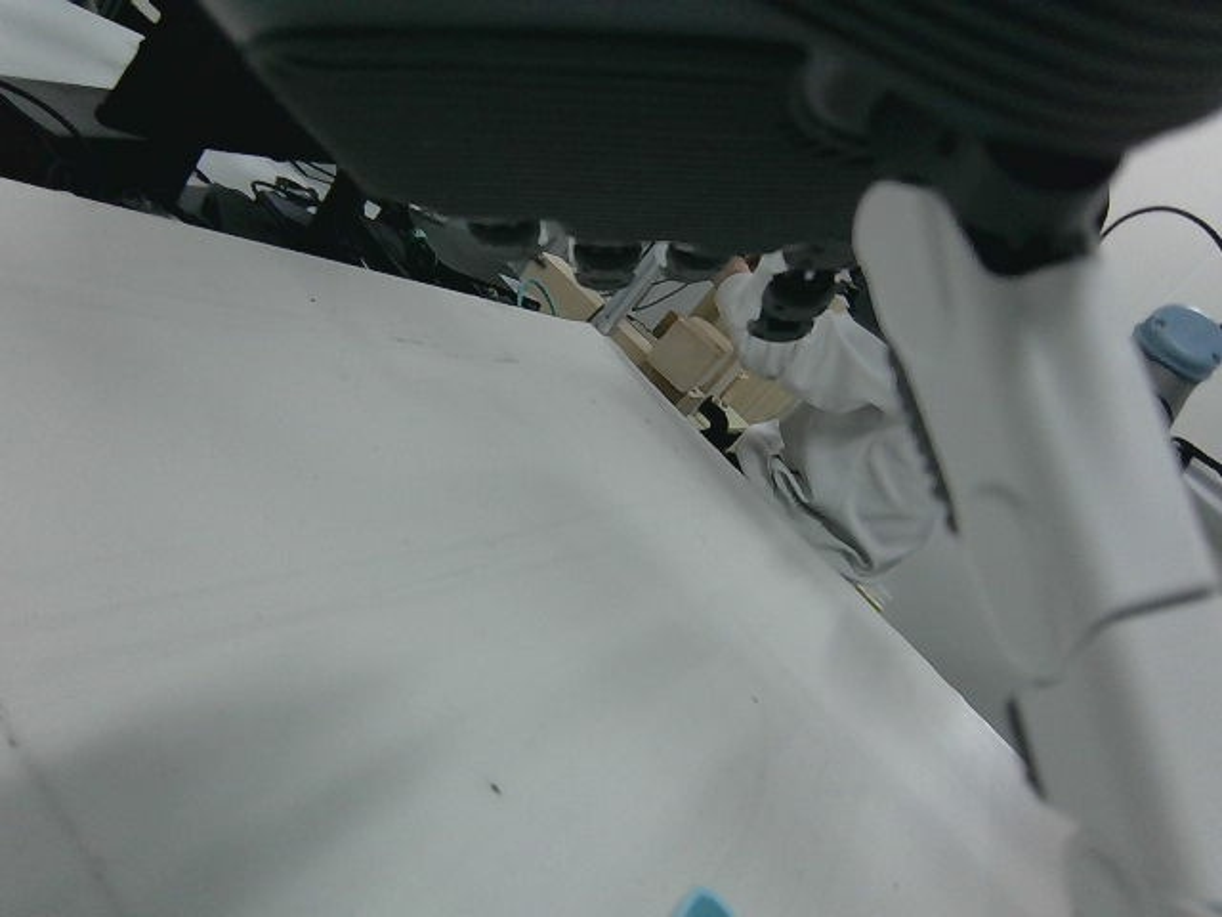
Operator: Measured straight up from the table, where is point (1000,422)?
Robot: 31.8 centimetres.
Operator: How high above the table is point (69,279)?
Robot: 0.0 centimetres.
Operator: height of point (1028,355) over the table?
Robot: 32.4 centimetres.
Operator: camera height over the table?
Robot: 31.7 centimetres.
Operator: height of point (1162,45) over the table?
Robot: 34.6 centimetres.
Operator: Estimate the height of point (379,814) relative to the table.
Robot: 0.0 centimetres.
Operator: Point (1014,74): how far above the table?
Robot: 33.8 centimetres.
